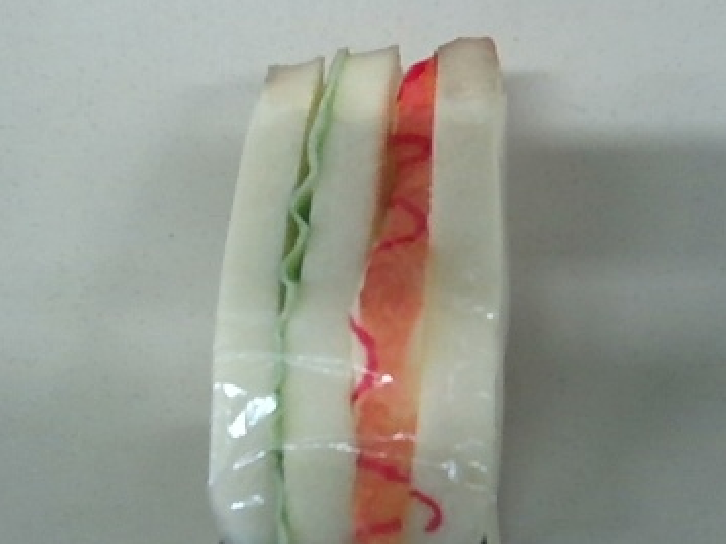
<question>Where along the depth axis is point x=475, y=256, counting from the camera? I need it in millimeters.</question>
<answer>118</answer>
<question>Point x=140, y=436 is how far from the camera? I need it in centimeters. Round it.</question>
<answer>22</answer>
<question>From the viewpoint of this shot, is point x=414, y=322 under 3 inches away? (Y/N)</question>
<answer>N</answer>
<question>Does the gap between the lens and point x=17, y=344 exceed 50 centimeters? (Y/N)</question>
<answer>N</answer>
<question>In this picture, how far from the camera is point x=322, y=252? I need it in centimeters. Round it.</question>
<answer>12</answer>
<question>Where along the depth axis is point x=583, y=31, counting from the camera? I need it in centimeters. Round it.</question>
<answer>18</answer>
